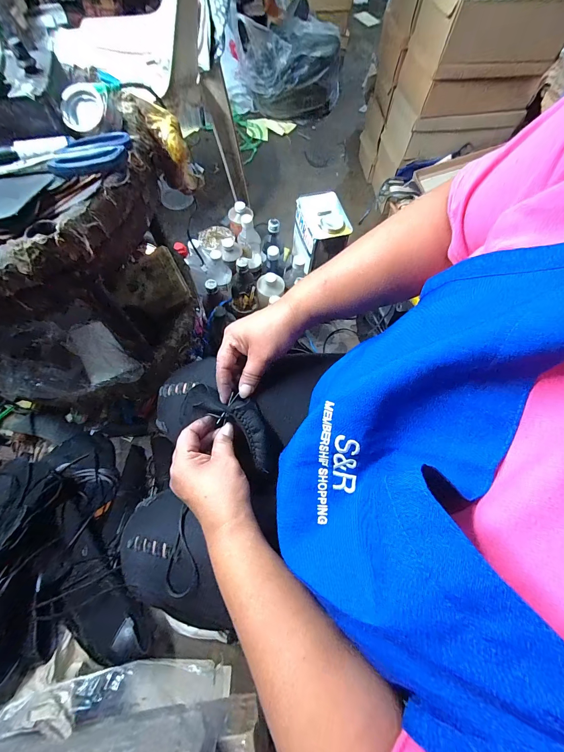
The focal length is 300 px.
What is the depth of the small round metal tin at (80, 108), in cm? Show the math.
Opposite edges: (83, 82), (83, 135)
Actual size ≈ 5.8 cm
Size in the image = 135 − 82 = 53 px
Depth = focal length × actual size / size in the image = 300 × 5.8 / 53 = 32.8 cm
